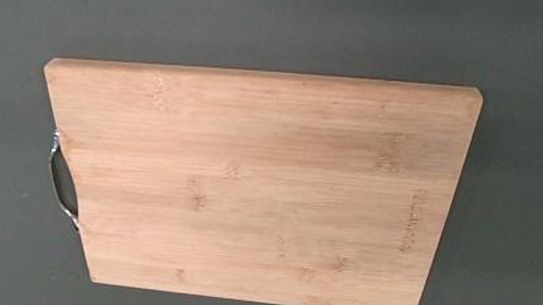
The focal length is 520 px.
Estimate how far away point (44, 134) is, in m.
0.451
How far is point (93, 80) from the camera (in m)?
0.398
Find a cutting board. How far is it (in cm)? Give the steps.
Location: (274, 187)
Edges: (71, 170), (450, 203)
Span in the image = √((450 - 71)² + (203 - 170)²) = 380 px
True span ≈ 32.4 cm
Distance = focal length × true span / span in the image = 520 × 32.4 / 380 = 44.3 cm
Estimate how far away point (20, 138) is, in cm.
45.7
